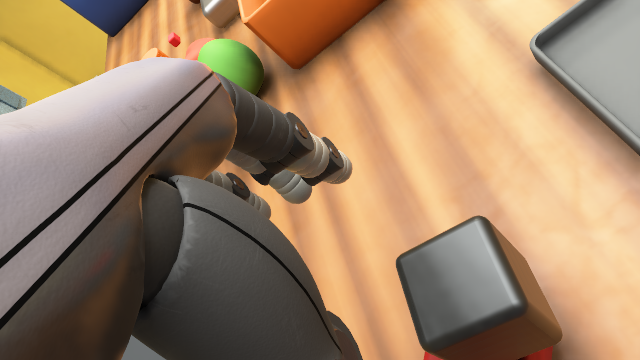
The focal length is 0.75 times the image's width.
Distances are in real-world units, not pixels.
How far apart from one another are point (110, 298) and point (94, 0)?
100.2cm

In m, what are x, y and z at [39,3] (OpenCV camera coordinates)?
(-1.305, -0.821, 2.261)

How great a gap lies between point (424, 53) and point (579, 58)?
12.6 cm

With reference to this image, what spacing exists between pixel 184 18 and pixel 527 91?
0.612m

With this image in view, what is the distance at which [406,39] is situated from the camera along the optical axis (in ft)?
1.402

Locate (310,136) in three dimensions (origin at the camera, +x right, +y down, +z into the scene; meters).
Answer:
(-0.003, -0.015, 0.171)

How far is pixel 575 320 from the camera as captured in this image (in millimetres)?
249

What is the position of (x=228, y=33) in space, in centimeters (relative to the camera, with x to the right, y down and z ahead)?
(-12.3, -19.8, 65.6)

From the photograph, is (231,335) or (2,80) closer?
(231,335)

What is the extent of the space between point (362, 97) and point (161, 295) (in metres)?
0.371

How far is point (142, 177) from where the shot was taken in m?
0.075

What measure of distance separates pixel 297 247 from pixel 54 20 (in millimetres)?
2447

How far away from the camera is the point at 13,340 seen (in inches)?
1.89

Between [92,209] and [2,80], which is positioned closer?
[92,209]

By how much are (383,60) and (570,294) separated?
0.837 feet

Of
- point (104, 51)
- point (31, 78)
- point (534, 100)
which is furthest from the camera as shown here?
point (104, 51)

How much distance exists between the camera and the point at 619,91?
0.285 meters

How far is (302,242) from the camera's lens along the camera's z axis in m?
0.394

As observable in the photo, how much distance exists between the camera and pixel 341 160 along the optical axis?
0.190 metres

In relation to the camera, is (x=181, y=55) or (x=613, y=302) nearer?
(x=613, y=302)

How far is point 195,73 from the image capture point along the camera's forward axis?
0.368 ft

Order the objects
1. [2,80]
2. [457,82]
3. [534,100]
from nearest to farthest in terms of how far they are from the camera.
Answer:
[534,100] < [457,82] < [2,80]

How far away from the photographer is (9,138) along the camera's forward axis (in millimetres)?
61
